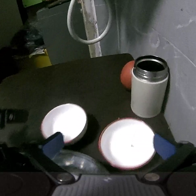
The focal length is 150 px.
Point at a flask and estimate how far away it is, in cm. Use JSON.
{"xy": [148, 90], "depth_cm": 24.6}
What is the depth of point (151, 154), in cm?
19.9
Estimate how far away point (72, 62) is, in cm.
47.6
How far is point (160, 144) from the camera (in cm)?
11.9
